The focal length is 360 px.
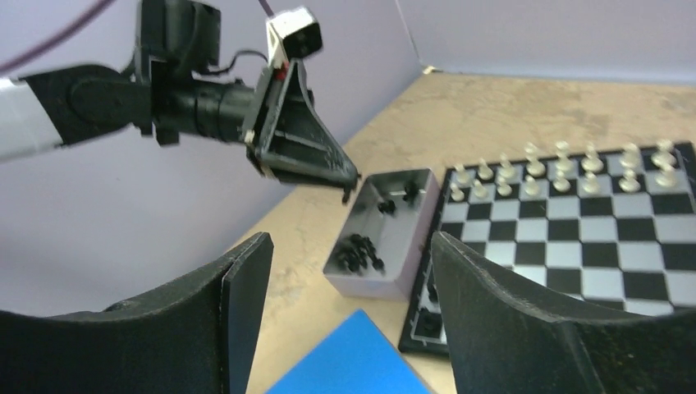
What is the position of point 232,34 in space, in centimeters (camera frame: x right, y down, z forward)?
(-21.0, -29.1, 61.1)

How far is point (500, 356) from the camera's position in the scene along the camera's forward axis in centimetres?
8.1

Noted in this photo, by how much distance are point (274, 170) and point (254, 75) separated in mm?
396

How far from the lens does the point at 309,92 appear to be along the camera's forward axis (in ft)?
1.098

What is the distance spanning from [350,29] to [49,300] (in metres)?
0.733

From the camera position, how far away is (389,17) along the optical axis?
77.9cm

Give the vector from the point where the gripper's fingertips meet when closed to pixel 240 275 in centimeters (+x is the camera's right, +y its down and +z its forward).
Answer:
(-3.3, 0.7, -4.2)

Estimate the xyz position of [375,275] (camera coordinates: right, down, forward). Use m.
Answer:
(0.028, 0.098, 0.482)

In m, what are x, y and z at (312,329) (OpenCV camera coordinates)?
(-0.056, 0.167, 0.469)

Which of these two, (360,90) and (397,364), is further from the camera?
(360,90)

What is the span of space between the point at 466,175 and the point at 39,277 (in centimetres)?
68.4

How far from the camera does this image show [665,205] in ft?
1.159

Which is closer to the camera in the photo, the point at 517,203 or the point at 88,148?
the point at 517,203

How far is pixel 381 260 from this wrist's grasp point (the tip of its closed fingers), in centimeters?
34.5

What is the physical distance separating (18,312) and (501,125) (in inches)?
32.78

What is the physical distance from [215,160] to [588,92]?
63.5cm

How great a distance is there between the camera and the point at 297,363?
1.443 ft

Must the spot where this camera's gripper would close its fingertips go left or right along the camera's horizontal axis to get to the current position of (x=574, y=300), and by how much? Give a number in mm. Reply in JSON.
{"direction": "right", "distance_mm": 51}

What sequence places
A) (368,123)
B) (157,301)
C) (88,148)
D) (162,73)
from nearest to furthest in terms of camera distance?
(157,301) < (162,73) < (88,148) < (368,123)

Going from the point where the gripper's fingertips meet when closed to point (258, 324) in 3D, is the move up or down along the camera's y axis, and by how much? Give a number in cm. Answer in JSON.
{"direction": "down", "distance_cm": 2.9}

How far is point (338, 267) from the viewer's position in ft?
1.619

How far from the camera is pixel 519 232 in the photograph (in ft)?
1.339

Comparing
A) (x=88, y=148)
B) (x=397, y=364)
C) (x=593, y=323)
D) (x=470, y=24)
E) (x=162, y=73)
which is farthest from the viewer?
(x=470, y=24)

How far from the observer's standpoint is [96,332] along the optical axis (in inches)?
1.91

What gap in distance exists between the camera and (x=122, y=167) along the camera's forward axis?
0.581m

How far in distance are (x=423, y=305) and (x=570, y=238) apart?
0.173m

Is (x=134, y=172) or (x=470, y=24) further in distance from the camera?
(x=470, y=24)
